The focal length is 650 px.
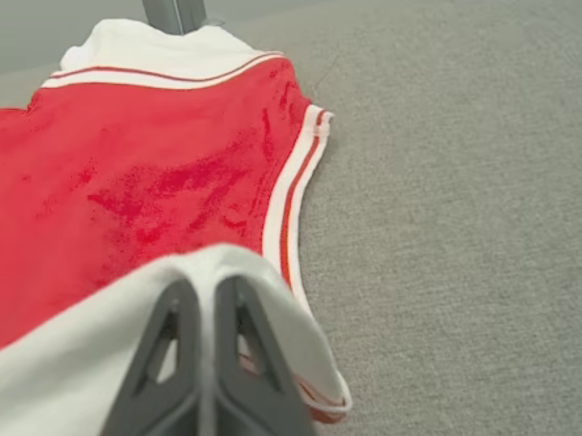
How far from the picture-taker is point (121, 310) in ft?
0.358

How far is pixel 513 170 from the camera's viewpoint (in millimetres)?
315

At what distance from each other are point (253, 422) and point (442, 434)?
0.166 m

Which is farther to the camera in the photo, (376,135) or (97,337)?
(376,135)

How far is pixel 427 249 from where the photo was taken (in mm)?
282

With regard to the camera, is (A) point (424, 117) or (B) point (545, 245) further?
(A) point (424, 117)

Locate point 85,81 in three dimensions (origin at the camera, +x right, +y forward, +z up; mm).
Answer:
(-128, 394, 86)

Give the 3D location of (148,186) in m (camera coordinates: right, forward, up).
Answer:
(-0.069, 0.312, 0.015)

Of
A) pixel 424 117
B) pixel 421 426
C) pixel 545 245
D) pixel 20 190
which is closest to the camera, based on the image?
pixel 421 426

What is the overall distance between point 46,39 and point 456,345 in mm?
706

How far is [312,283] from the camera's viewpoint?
0.896 ft

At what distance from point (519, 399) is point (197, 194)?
0.536ft

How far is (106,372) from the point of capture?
113 mm

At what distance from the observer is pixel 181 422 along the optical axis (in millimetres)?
76

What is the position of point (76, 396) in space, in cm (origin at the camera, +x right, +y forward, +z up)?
(-3.9, 11.2, -3.3)

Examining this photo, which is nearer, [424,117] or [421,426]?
[421,426]

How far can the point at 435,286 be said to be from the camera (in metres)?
0.268

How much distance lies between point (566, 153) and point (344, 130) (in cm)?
10.4

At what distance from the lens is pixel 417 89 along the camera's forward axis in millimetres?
377

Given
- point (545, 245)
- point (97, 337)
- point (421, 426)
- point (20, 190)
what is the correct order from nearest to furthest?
point (97, 337)
point (421, 426)
point (545, 245)
point (20, 190)

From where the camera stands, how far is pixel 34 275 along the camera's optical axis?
10.87 inches

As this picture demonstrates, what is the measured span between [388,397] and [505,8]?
0.309 meters
